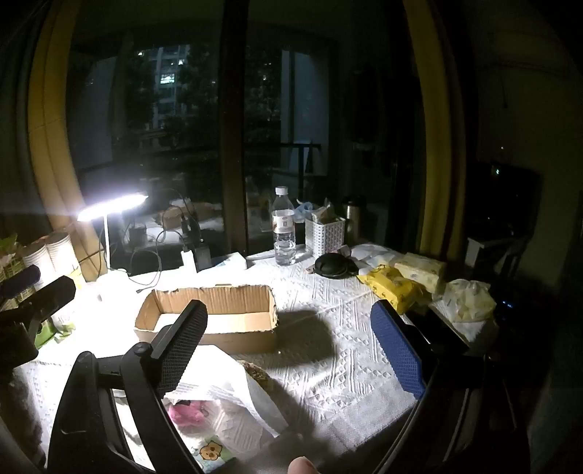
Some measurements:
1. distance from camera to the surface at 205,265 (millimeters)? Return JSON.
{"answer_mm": 580}
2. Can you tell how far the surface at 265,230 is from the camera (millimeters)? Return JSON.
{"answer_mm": 769}
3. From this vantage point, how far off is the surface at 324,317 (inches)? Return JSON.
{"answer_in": 17.5}
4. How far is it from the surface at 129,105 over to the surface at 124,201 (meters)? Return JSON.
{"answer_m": 0.396}
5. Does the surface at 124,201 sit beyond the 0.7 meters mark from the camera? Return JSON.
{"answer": false}
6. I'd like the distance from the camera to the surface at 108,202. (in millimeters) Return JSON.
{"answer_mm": 301}
